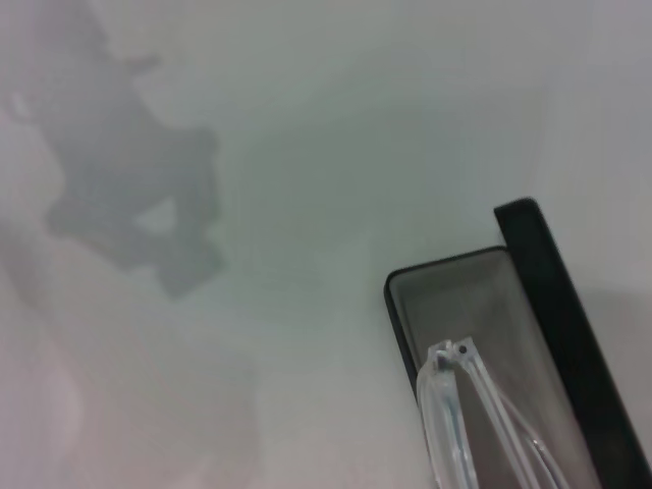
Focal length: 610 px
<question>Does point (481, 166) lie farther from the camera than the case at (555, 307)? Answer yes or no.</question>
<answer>Yes.</answer>
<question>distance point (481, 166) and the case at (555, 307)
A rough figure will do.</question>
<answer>0.13 m.</answer>
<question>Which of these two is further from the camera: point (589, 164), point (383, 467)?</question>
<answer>Point (589, 164).</answer>
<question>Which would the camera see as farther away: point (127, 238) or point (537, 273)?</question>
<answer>Point (127, 238).</answer>
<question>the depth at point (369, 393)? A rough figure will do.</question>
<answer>0.29 m.</answer>
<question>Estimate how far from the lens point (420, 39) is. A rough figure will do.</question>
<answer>0.37 m.</answer>
